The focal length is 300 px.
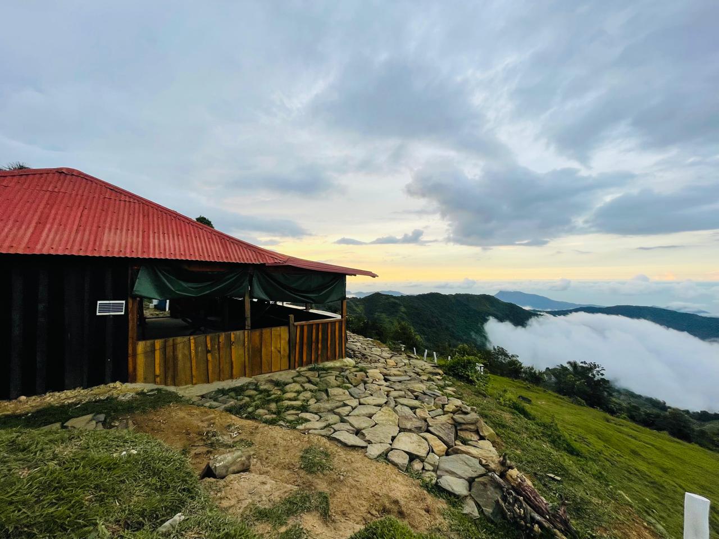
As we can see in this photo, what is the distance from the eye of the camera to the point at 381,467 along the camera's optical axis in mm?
3973

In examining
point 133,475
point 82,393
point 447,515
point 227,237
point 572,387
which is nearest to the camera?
point 133,475

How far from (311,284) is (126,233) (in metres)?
4.43

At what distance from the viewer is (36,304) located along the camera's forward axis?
5.46 m

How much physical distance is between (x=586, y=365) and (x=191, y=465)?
4340 cm

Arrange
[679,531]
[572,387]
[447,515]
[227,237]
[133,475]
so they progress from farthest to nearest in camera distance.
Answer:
[572,387] → [227,237] → [679,531] → [447,515] → [133,475]

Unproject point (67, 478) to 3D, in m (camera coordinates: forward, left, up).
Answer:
(2.41, 2.36, -1.69)

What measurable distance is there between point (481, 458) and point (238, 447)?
11.3 feet

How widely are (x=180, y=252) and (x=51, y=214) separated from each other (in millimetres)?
2433

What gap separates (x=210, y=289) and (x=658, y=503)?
31.0 ft

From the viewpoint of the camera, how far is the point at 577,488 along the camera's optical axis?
13.5ft

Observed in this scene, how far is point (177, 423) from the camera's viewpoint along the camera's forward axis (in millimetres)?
4645

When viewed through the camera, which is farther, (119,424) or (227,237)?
(227,237)

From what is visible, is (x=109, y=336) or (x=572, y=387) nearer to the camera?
(x=109, y=336)

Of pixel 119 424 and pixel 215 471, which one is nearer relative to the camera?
pixel 215 471

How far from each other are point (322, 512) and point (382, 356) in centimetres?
786

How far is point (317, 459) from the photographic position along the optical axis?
3920 millimetres

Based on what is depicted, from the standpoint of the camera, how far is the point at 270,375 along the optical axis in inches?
297

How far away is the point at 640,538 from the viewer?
3.47 metres

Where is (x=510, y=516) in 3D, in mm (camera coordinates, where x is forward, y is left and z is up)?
(3164, -1606, -2619)

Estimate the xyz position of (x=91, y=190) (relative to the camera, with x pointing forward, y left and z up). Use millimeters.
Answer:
(7172, 6435, 1897)

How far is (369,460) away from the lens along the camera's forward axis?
13.5 feet

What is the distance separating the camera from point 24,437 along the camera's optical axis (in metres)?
3.04
